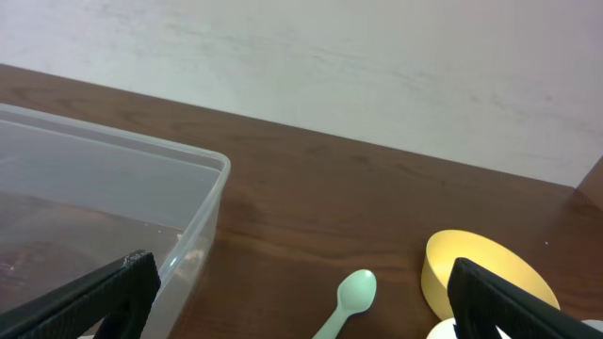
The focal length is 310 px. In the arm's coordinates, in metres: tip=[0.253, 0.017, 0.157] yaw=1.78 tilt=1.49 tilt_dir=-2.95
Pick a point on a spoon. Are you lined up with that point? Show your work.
Spoon: pixel (356, 290)
Where the gripper would land if it went straight down: below the picture
Gap right in the picture ≈ 0.078 m
Gap up in the picture ≈ 0.137 m
Picture right, in the arm's axes = (cos(yaw), sin(yaw)) = (cos(1.78), sin(1.78)) = (-0.208, 0.978)
Picture up, in the arm's axes = (-sin(yaw), cos(yaw)) = (-0.978, -0.208)
Move = gap right · picture right + gap up · picture up = 0.078 · (-0.208, 0.978) + 0.137 · (-0.978, -0.208) = (-0.150, 0.048) m
Target = tip + move = (0.253, 0.017) + (-0.150, 0.048) = (0.103, 0.065) m
Length of the move = √((-0.150)² + 0.048²) = 0.157 m
Lined up (within 0.02 m)? 0.157 ≥ 0.02, so no
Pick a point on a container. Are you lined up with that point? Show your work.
Container: pixel (111, 191)
Where the gripper would land if it went straight down: below the picture
Gap right in the picture ≈ -0.184 m
Gap up in the picture ≈ 0.203 m
Picture right, in the arm's axes = (cos(yaw), sin(yaw)) = (cos(1.78), sin(1.78)) = (-0.208, 0.978)
Picture up, in the arm's axes = (-sin(yaw), cos(yaw)) = (-0.978, -0.208)
Move = gap right · picture right + gap up · picture up = -0.184 · (-0.208, 0.978) + 0.203 · (-0.978, -0.208) = (-0.160, -0.222) m
Target = tip + move = (0.253, 0.017) + (-0.160, -0.222) = (0.093, -0.205) m
Length of the move = √((-0.160)² + (-0.222)²) = 0.274 m
Lined up (within 0.02 m)? 0.274 ≥ 0.02, so no
